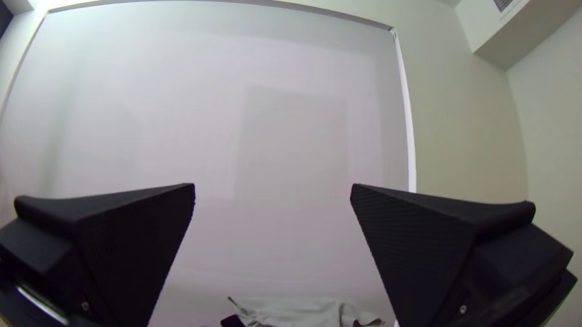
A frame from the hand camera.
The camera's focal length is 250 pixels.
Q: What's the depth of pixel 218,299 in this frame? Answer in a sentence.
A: It's about 66.6 centimetres away.
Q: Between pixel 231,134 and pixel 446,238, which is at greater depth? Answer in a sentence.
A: It's pixel 231,134.
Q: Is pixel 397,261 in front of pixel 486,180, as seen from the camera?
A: Yes.
